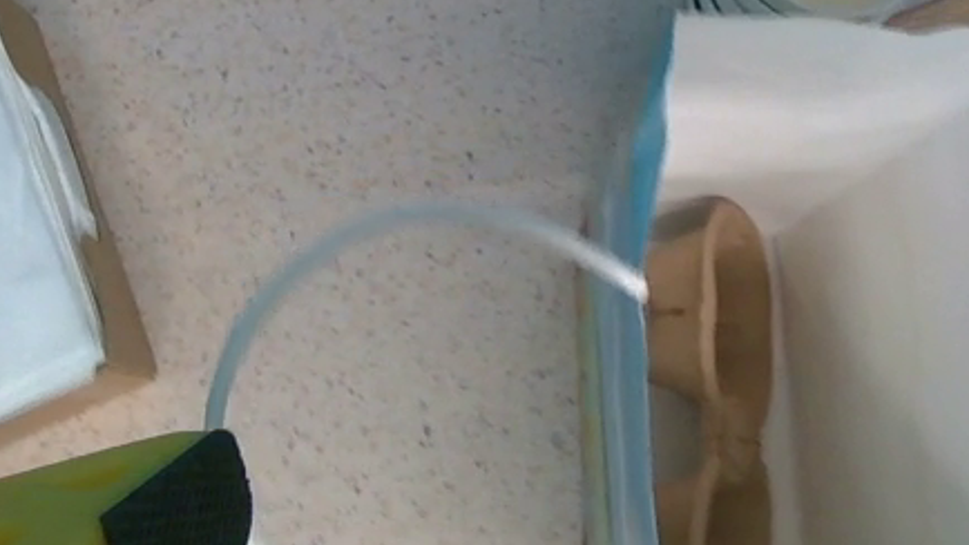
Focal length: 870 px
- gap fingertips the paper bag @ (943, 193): 0.235 m
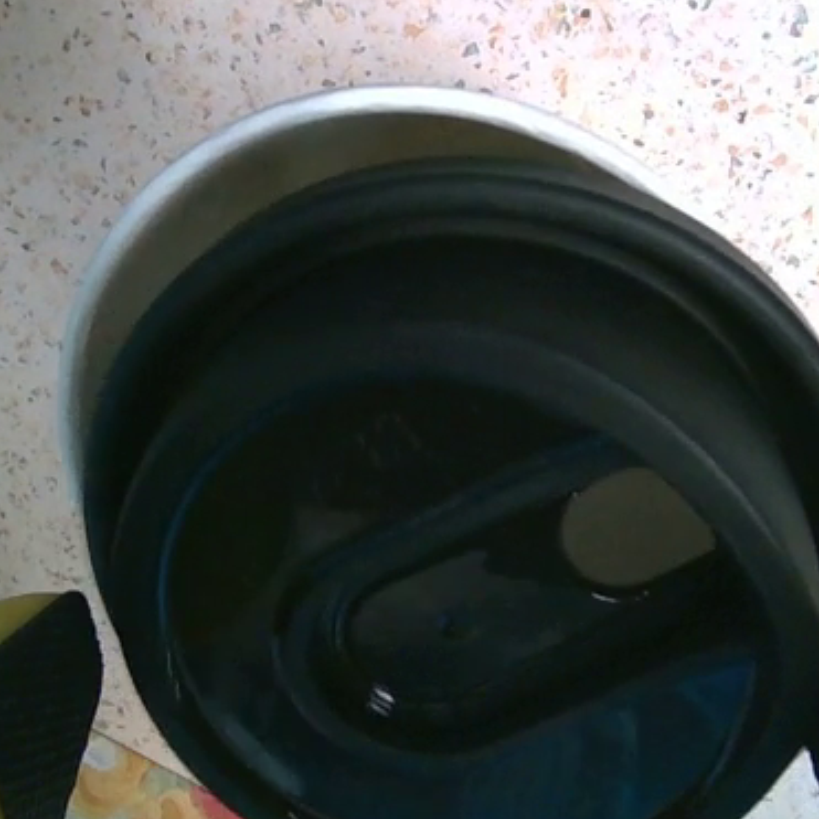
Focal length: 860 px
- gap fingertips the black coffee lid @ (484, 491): 0.021 m
